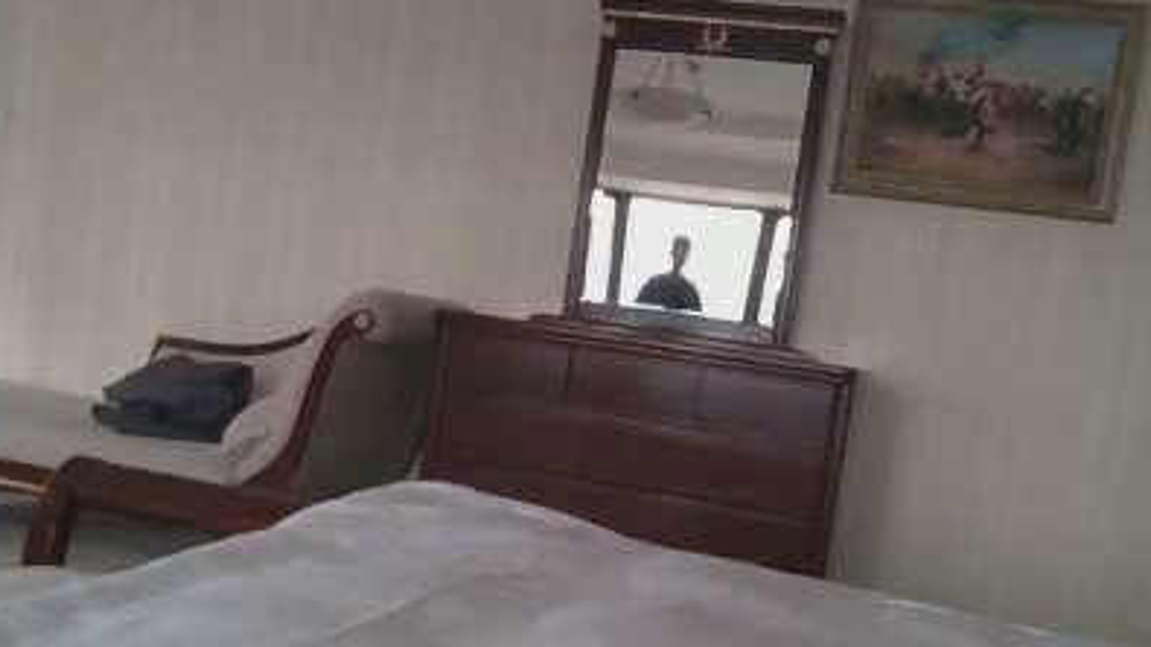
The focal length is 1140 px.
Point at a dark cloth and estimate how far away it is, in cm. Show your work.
Position in the image: (185, 397)
Endpoints: (105, 388), (247, 404)
Span in the image = √((247 − 105)² + (404 − 388)²) = 143 px
Actual span ≈ 41.2 cm
Distance from the camera = focal length × actual span / span in the image = 1140 × 41.2 / 143 = 328.4 cm
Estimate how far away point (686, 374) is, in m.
3.044
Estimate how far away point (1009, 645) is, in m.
1.301
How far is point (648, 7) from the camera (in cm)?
342.1
